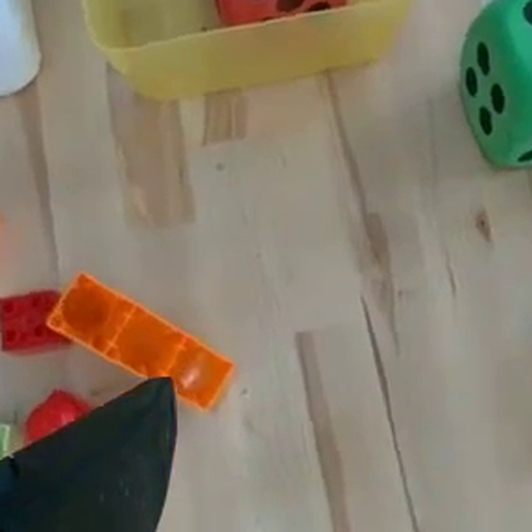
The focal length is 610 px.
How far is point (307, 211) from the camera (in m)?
0.371
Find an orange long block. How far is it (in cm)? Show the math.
Location: (96, 316)
Opposite edges: (62, 297), (224, 390)
Apparent span = √((224 - 62)² + (390 - 297)²) = 187 px
Physical span ≈ 9.6 cm
Distance = focal length · physical span / apparent span = 610 · 9.6 / 187 = 31.3 cm
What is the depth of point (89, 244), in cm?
36.4
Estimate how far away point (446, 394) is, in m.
0.349
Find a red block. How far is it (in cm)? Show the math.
Location: (26, 337)
Opposite edges: (26, 293), (37, 351)
Apparent span = √((37 - 26)² + (351 - 293)²) = 59 px
Physical span ≈ 3.4 cm
Distance = focal length · physical span / apparent span = 610 · 3.4 / 59 = 35.2 cm
